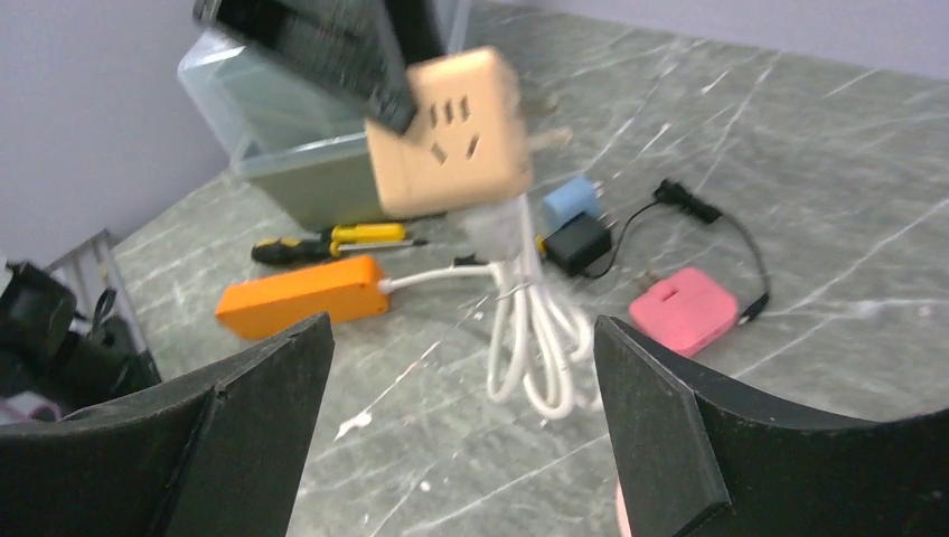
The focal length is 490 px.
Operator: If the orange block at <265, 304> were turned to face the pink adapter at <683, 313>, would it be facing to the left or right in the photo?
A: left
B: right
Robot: B
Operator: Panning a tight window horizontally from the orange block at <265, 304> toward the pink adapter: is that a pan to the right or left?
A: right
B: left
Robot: A
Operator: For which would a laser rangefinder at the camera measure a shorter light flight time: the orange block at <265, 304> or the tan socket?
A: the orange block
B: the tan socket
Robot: B
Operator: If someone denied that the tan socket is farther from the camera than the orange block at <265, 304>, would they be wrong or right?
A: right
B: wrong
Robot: A
